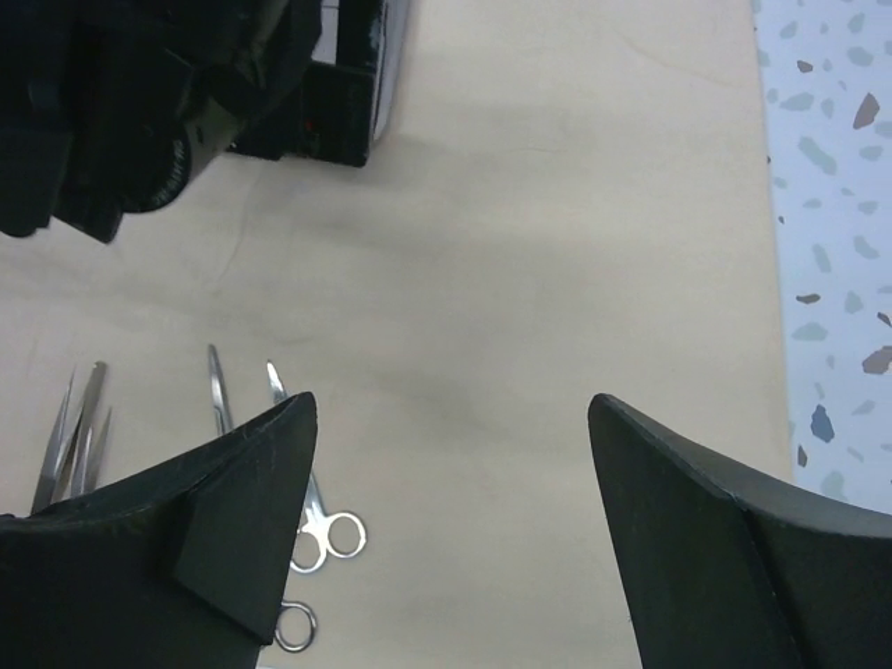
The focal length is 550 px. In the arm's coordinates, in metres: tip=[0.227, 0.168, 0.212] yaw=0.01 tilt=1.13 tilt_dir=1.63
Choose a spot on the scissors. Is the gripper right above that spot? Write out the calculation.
Scissors: pixel (317, 526)
Spot straight below the gripper: (494, 449)
Offset right in the image: about -0.109 m
Offset up in the image: about -0.045 m
Image right, in the arm's axes = (cos(yaw), sin(yaw)) = (cos(0.01), sin(0.01)) = (1.000, 0.010)
Image up, in the arm's axes = (-sin(yaw), cos(yaw)) = (-0.010, 1.000)
Move = offset right * image right + offset up * image up = -0.109 * (1.000, 0.010) + (-0.045) * (-0.010, 1.000) = (-0.109, -0.046) m
Goal = tip + move = (0.227, 0.168) + (-0.109, -0.046) = (0.118, 0.122) m
Distance to move = sqrt((-0.109)^2 + (-0.046)^2) = 0.118 m
Lined up (within 0.02 m)? 0.118 >= 0.02, so no
